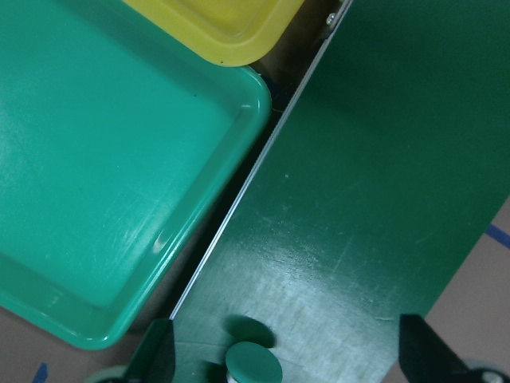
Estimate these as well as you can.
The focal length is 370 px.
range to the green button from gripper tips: 10.0 cm.
